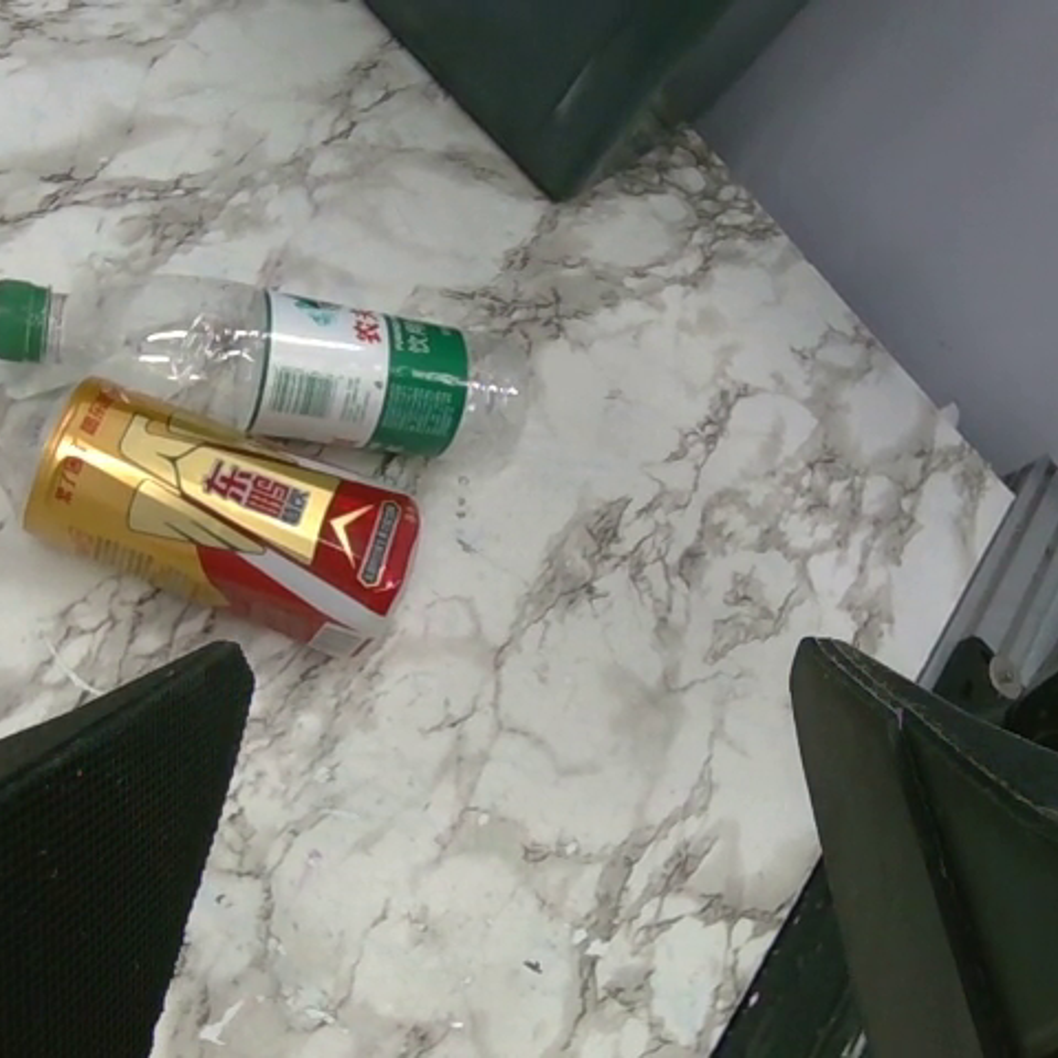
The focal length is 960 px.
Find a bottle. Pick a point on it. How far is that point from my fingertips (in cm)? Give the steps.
Where the fingertips would meet: pixel (517, 660), depth ≈ 14.9 cm
Bottle: pixel (155, 494), depth ≈ 34.8 cm
Ahead = object depth - fingertip depth = 34.8 - 14.9 = 19.9 cm
Right of the fingertips ≈ -14.2 cm
Down from the fingertips ≈ -3.5 cm
Straight-line distance = √(ahead² + right² + down²) = √(19.9² + (-14.2)² + (-3.5)²) = 24.7 cm
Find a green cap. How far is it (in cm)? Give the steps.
Pixel: (20, 298)
Edge pixels: (15, 361), (23, 280)
Size in the image = √((23 - 15)² + (361 - 280)²) = 81 px
Real size ≈ 3.2 cm
Depth = focal length · real size / size in the image = 960 · 3.2 / 81 = 37.9 cm
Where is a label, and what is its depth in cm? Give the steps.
Pixel: (364, 369)
Edge pixels: (265, 363), (466, 391)
Size in the image = √((466 - 265)² + (391 - 363)²) = 203 px
Real size ≈ 8.8 cm
Depth = focal length · real size / size in the image = 960 · 8.8 / 203 = 41.6 cm
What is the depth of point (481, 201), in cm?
57.5
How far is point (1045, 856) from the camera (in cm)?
7.6
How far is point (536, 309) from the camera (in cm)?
56.3
